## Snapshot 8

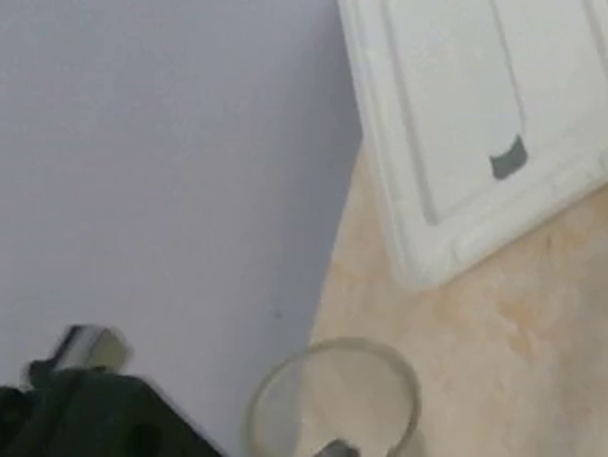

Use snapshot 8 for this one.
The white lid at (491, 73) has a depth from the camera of 0.630 meters.
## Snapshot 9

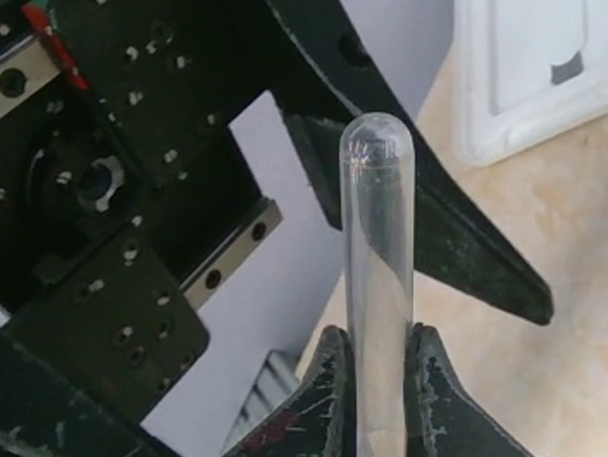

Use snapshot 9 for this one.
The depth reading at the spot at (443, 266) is 0.193 meters.
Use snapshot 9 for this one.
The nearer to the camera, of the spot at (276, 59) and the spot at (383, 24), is the spot at (276, 59).
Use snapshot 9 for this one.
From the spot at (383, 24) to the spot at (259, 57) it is 0.561 meters.
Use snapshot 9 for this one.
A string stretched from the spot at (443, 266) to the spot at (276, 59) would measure 0.067 meters.
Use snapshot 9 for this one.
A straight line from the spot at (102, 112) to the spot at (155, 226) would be 0.042 meters long.
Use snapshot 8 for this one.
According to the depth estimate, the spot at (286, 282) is 0.780 meters from the camera.
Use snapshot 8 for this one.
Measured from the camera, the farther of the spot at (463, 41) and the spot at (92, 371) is the spot at (463, 41).
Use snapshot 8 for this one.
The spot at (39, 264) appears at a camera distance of 0.675 meters.
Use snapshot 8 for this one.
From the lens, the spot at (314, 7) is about 0.755 meters away.
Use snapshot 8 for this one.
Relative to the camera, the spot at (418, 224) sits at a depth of 0.654 meters.
